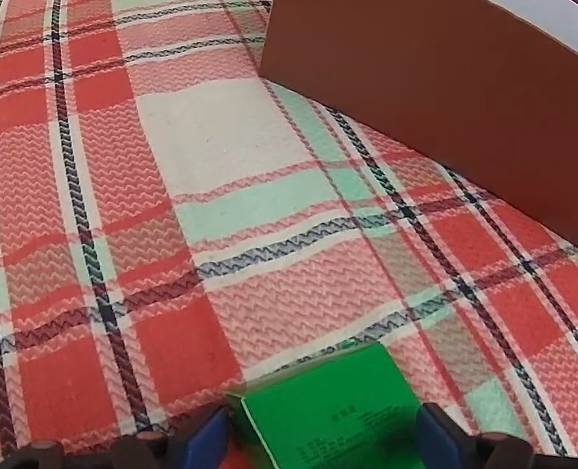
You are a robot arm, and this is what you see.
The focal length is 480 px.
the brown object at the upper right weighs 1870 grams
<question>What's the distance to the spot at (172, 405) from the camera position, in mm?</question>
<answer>156 mm.</answer>
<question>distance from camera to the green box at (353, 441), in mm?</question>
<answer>139 mm.</answer>
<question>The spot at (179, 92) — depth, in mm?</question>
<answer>258 mm.</answer>
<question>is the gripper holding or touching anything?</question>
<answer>there's a green box between its fingers, but it's hard to tell if they're actually touching it.</answer>
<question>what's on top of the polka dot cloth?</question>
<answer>the cloth is plaid, not polka dot</answer>
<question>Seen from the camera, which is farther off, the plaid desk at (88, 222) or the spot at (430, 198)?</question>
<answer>The spot at (430, 198).</answer>
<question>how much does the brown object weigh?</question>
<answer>1870 grams</answer>
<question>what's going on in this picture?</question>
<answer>a gripper is reaching over a checked cloth in red, white, pale green and black, with a green box between its fingers and a big brown box-like object at the upper right.</answer>
